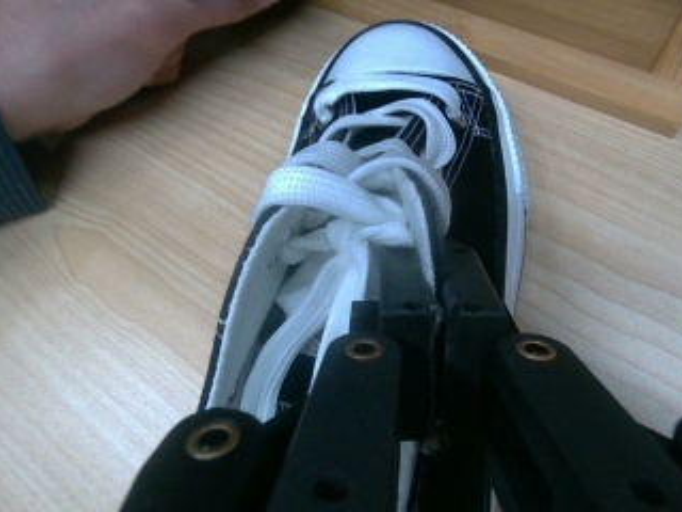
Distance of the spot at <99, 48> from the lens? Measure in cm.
The camera is 19.4 cm from the spot at <99, 48>.

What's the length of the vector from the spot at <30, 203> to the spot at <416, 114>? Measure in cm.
The distance is about 18.5 cm.

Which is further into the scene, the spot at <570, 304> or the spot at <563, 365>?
The farther one is the spot at <570, 304>.

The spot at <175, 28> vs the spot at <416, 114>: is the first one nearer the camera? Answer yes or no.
no

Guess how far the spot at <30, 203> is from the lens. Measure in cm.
About 22.6 cm.

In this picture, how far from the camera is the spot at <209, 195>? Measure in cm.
Around 22.2 cm.

